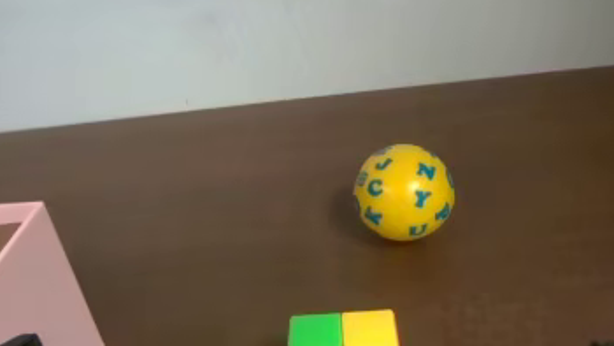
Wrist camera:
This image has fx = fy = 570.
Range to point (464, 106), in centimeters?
About 57.1 cm from the camera.

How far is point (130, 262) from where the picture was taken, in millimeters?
Somewhere near 409 mm.

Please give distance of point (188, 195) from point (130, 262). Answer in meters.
Just about 0.087 m.

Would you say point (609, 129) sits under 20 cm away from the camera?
No

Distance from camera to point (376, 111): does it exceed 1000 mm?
No

